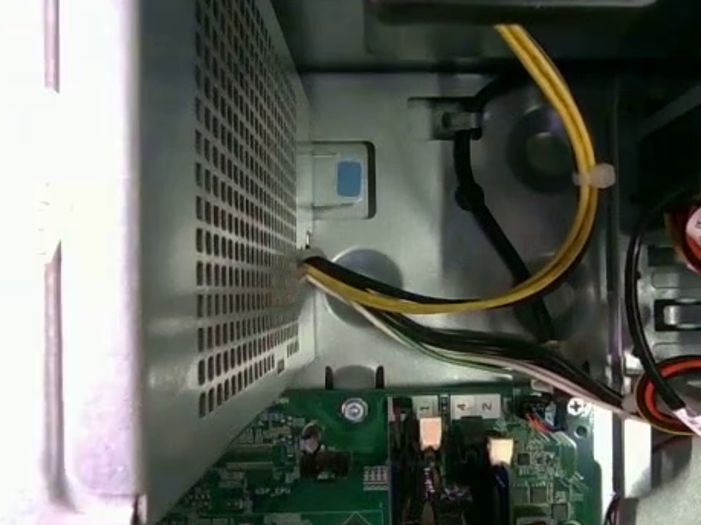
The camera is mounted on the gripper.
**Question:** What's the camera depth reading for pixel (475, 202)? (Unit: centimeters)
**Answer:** 20.6 centimeters

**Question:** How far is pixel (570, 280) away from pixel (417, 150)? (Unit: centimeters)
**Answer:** 7.0 centimeters

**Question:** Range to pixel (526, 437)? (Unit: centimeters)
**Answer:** 19.3 centimeters

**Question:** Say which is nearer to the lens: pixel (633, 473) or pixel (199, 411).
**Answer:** Pixel (199, 411)

